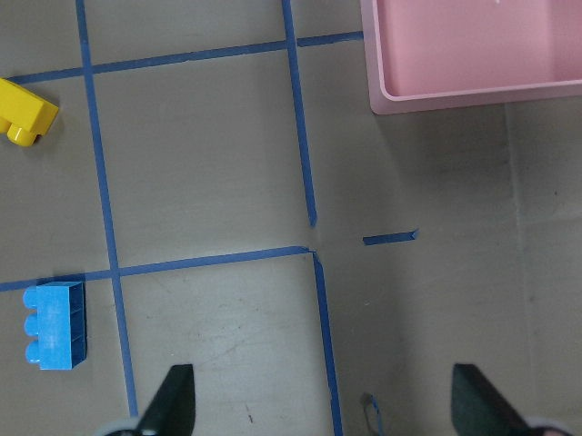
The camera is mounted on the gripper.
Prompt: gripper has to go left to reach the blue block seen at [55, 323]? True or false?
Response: true

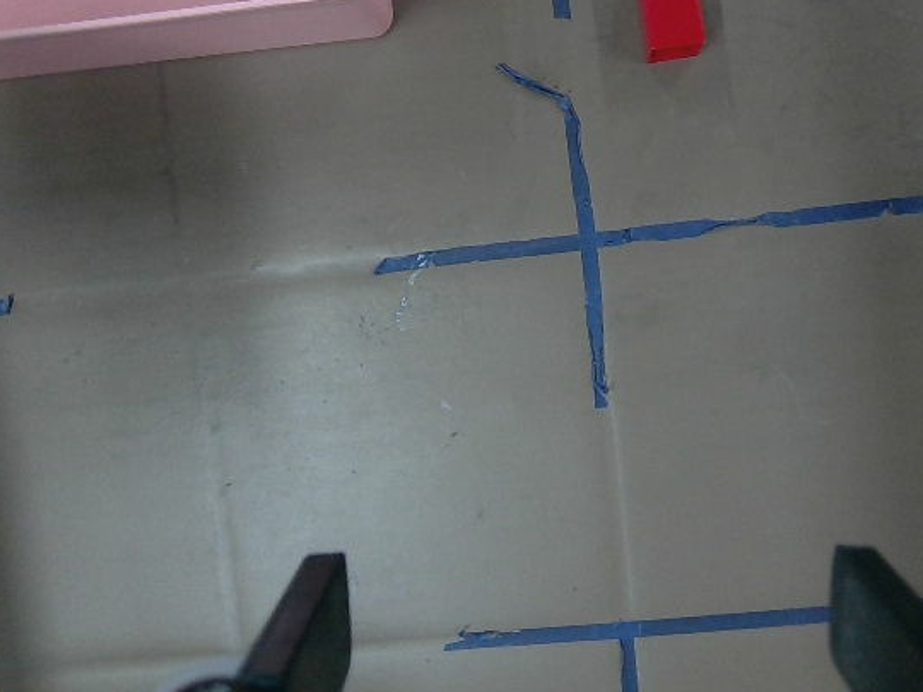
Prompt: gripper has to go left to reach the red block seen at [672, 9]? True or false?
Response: false

